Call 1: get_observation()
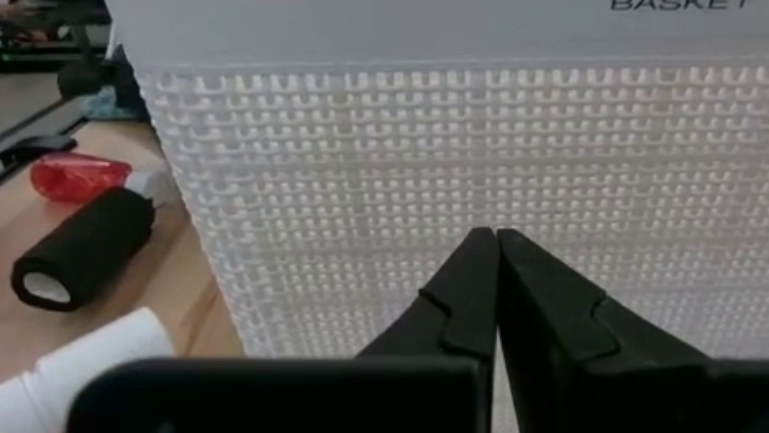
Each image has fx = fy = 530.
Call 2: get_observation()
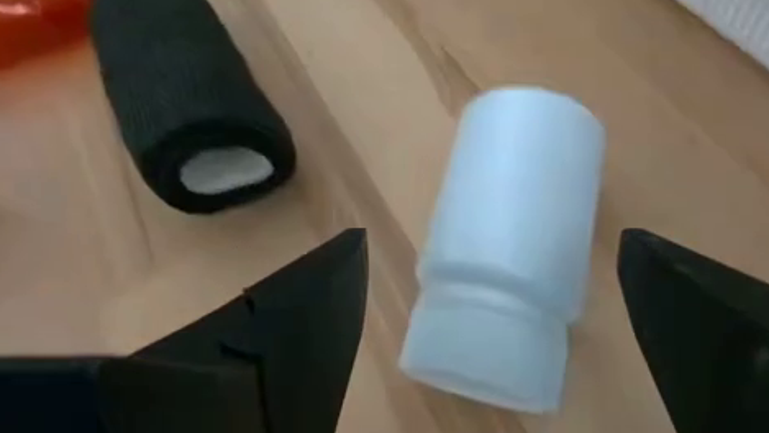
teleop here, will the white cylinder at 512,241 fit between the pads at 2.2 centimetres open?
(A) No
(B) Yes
A

